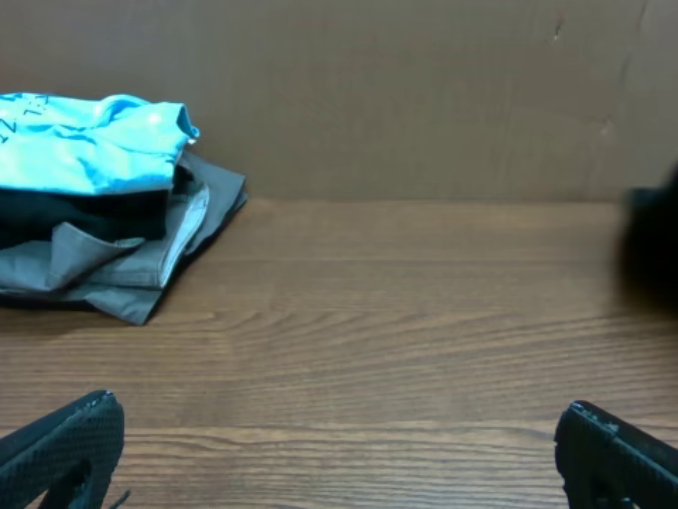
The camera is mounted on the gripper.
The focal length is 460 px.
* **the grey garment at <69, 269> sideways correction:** left by 0.205 m
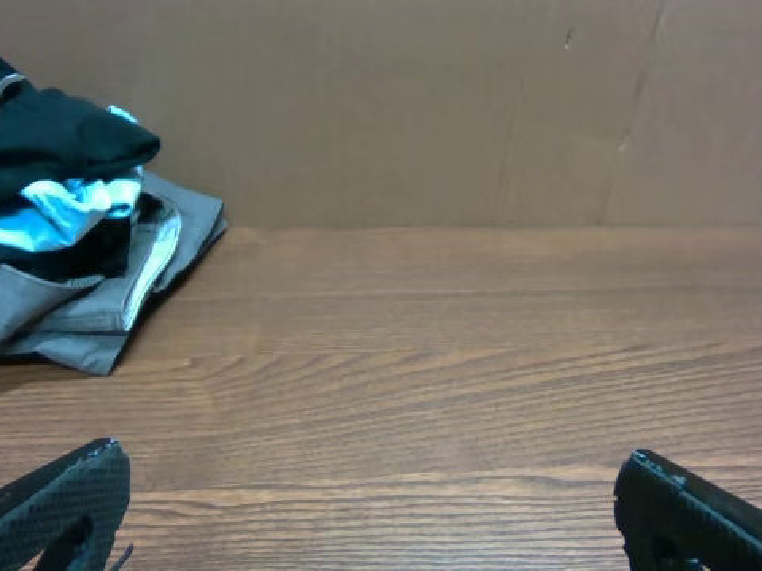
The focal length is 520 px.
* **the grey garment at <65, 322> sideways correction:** left by 0.213 m
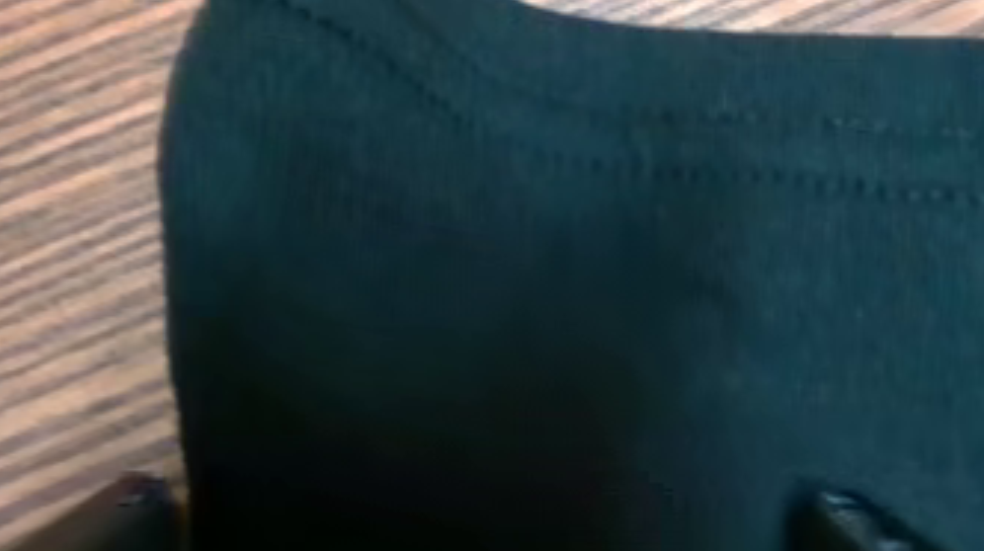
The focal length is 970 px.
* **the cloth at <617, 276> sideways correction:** right by 0.015 m
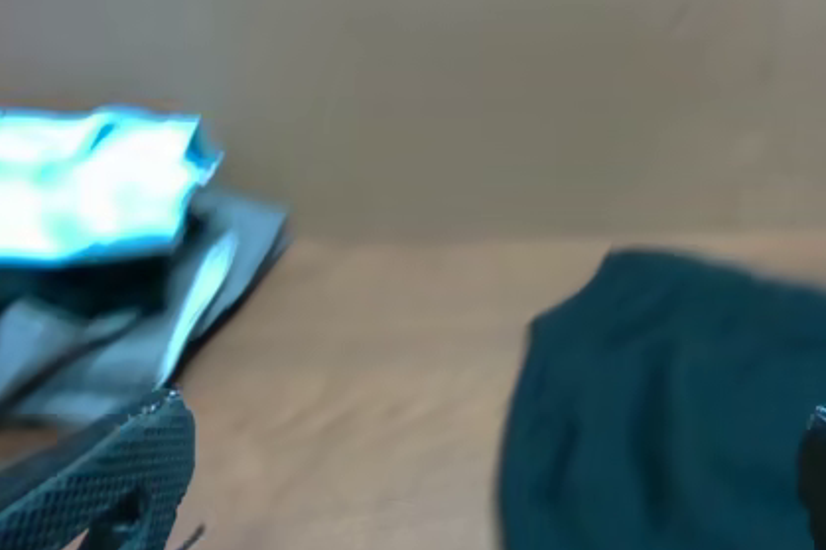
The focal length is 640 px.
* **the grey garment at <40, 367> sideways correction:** left by 0.245 m
